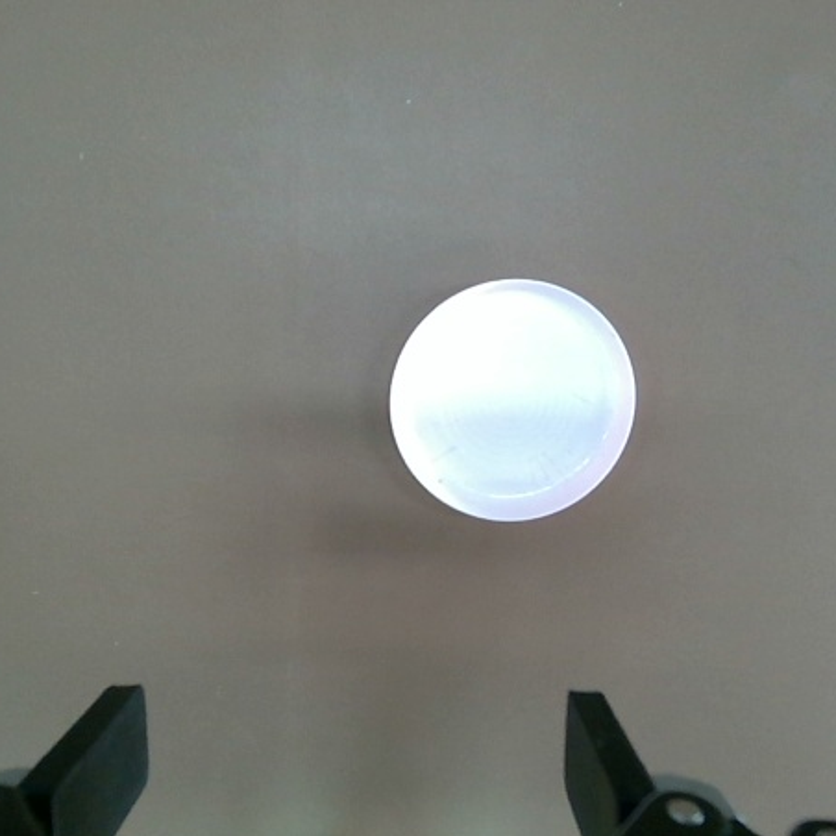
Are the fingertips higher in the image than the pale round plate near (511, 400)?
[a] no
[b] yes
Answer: [a]
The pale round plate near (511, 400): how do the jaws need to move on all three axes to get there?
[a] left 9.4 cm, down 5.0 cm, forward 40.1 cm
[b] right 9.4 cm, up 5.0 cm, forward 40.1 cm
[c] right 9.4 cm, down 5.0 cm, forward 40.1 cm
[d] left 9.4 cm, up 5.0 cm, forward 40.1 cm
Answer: [b]
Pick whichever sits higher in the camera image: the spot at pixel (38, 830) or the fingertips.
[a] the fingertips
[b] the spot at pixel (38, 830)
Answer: [a]
